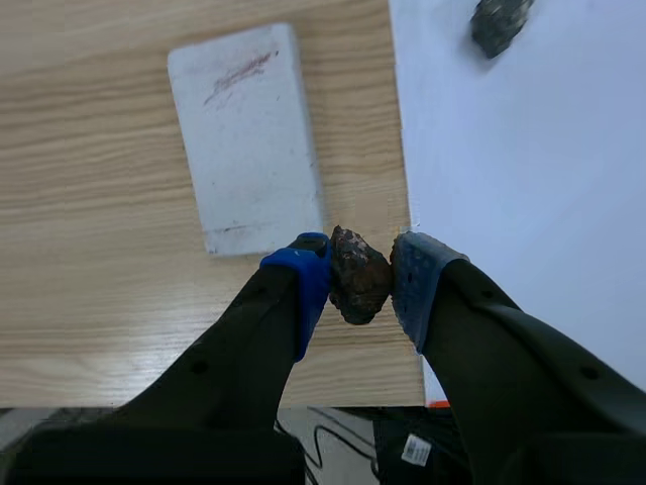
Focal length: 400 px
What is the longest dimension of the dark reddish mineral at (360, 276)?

It comes to about 1.2 inches.

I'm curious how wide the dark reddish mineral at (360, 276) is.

About 0.8 inches, judging by the image.

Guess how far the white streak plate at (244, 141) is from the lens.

Maybe 7.3 inches.

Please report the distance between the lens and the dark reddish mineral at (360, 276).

It's about 5.3 inches away.

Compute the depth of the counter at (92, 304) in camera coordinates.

I'd say 9.3 inches.

